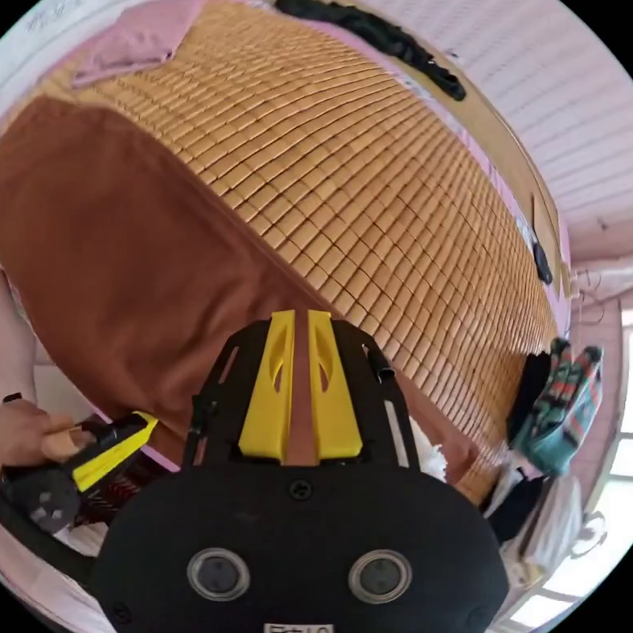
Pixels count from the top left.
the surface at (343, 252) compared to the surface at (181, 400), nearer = The surface at (181, 400)
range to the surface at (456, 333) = 40 centimetres
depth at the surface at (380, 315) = 34 centimetres
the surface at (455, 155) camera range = 47 centimetres
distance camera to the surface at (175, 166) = 24 centimetres
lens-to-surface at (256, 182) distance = 29 centimetres
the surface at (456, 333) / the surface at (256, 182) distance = 44 centimetres
